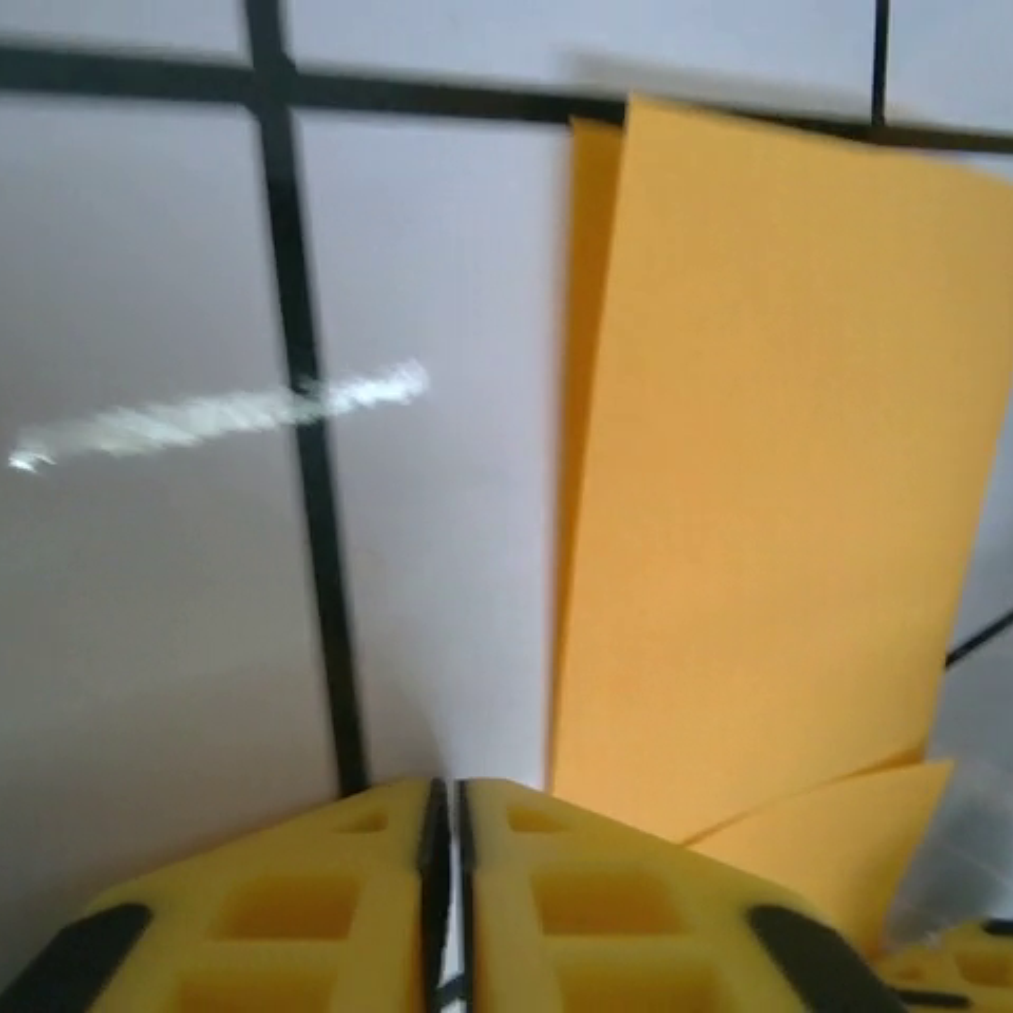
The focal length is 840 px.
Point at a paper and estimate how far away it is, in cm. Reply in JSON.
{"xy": [815, 300], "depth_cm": 11.8}
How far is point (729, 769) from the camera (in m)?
0.126
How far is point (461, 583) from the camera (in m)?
0.091
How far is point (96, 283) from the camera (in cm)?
6.5
